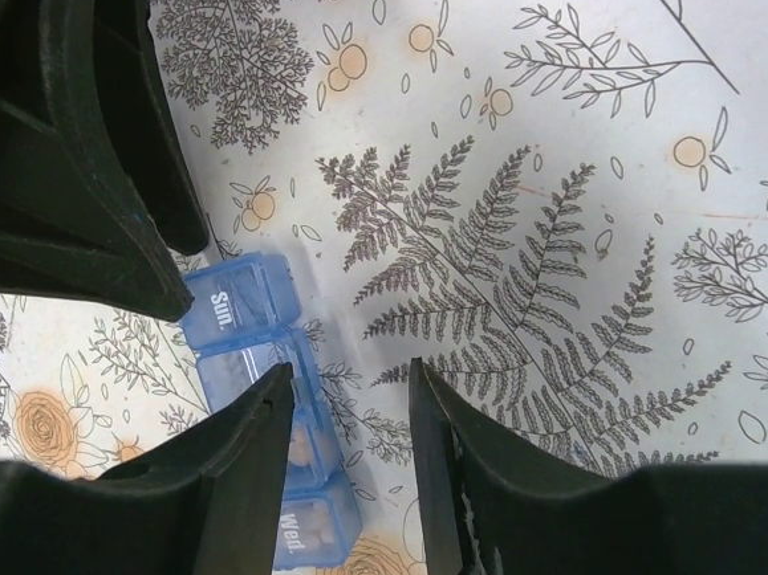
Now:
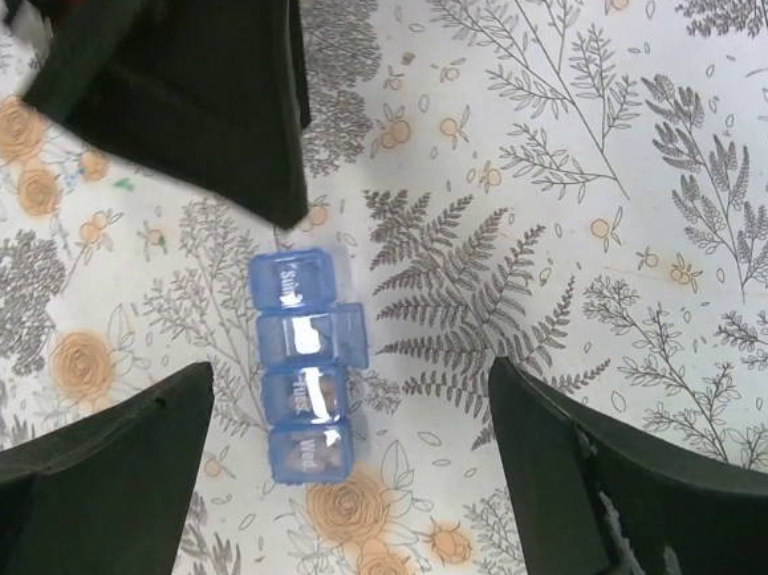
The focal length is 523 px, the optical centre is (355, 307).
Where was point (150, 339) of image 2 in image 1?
[106, 392]
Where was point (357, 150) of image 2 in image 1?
[298, 103]
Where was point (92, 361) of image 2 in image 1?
[53, 422]
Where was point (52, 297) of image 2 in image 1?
out of view
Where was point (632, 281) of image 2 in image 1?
[757, 231]
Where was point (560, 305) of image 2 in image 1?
[634, 286]
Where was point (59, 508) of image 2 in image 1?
on the gripper
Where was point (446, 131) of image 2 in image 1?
[418, 46]
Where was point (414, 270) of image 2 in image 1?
[404, 263]
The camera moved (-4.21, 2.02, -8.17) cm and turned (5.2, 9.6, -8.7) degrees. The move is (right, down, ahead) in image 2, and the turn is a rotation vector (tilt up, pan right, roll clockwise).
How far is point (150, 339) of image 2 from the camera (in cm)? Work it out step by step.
In image 1: (106, 392)
Lens distortion: small
Without the rotation = (106, 392) rotated by (-5.2, -9.6, 8.7) degrees = (-33, 402)
Shift in x = -33 - 150 = -183 px
Pixels from centre = -33 - 355 = -388 px
Depth = (focal length * move right - pixels from centre * move ahead) / shift = (523 * (-4.21) - (-388) * (-8.17)) / (-183) = (-2201.83 - 3169.96) / (-183) = -5371.79 / (-183) = 29.4 cm
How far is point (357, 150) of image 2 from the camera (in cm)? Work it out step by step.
In image 1: (298, 103)
Lens distortion: small
Without the rotation = (298, 103) rotated by (-5.2, -9.6, 8.7) degrees = (239, 138)
Shift in x = 239 - 357 = -118 px
Pixels from centre = 239 - 355 = -116 px
Depth = (focal length * move right - pixels from centre * move ahead) / shift = (523 * (-4.21) - (-116) * (-8.17)) / (-118) = (-2201.83 - 947.72) / (-118) = -3149.55 / (-118) = 26.7 cm
